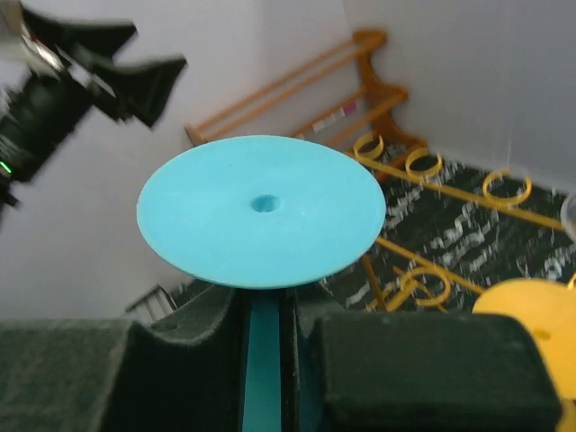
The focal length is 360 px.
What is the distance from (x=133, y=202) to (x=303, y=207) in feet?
2.38

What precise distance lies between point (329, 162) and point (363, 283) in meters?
0.58

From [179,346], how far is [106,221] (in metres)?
0.79

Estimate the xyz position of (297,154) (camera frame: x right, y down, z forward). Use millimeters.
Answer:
(3, -24, 129)

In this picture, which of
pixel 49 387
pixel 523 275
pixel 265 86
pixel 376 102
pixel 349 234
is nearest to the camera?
pixel 49 387

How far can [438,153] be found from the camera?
0.87 meters

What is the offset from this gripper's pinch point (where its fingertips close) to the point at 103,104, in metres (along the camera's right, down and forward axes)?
(-0.172, -0.128, 0.192)

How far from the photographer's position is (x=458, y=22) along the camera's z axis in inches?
26.01

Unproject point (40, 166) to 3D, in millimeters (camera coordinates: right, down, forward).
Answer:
(-241, -51, 339)

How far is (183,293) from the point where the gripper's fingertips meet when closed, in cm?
74.7

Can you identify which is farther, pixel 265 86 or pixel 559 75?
pixel 265 86

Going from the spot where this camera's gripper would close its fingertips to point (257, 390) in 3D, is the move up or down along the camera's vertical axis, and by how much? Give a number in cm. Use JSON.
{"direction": "down", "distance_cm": 3.4}

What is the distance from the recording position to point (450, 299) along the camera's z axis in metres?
0.59

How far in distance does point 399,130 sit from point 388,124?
0.110ft

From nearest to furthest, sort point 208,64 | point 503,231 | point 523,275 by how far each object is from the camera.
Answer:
point 523,275, point 503,231, point 208,64

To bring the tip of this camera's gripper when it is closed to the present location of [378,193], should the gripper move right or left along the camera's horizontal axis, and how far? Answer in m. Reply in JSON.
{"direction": "right", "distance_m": 0.037}

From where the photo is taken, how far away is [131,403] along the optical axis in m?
0.03

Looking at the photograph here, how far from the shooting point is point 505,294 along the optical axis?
224 mm

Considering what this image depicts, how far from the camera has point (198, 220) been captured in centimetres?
10.7

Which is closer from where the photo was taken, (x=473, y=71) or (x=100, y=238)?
(x=473, y=71)

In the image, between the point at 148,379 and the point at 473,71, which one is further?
the point at 473,71

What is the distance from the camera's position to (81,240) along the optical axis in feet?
2.39

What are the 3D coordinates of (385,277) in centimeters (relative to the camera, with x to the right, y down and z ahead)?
(18.3, 11.0, 66.7)

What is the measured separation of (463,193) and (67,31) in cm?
72.7

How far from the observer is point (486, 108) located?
2.355ft

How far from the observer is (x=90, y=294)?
0.78 meters

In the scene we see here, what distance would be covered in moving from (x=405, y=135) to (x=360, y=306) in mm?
505
